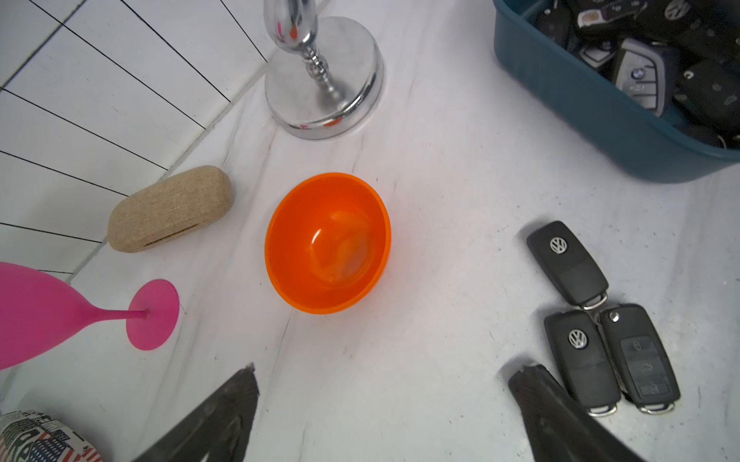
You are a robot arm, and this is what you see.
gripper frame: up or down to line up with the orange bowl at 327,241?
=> down
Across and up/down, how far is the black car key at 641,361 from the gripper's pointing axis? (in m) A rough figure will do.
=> right: 0.18 meters / down: 0.07 meters
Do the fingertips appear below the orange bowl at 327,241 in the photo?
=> yes
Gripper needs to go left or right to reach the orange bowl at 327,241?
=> left
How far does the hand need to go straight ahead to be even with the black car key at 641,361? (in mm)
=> 60 millimeters
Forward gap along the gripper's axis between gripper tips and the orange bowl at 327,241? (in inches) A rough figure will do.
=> 6 inches
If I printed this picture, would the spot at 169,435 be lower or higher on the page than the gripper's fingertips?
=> lower
